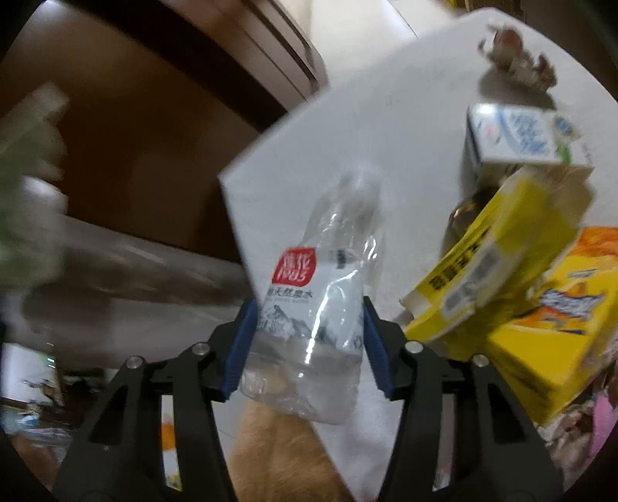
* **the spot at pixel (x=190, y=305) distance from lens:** 20.0cm
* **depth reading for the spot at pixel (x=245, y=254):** 23.7cm
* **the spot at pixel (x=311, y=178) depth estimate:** 21.7cm
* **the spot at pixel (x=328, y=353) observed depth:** 8.0cm
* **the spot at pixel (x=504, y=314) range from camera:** 7.4cm
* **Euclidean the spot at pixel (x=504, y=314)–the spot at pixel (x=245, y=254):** 22.2cm
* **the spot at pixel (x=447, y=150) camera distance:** 15.9cm
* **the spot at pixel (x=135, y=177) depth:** 18.1cm
